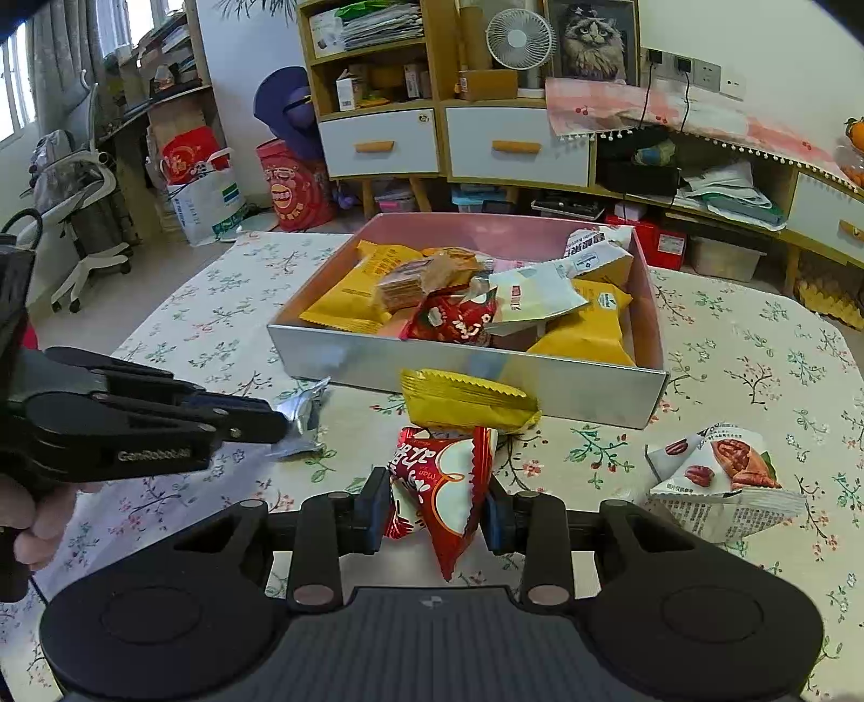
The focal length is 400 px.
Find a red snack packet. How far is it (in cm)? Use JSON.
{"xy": [451, 318], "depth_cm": 21.8}
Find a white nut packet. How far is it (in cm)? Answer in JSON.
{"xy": [721, 488], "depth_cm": 13.9}
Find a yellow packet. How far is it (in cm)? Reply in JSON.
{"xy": [439, 398], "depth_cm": 16.4}
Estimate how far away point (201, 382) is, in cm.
29.6
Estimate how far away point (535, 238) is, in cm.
34.6
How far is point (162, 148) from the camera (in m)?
1.198
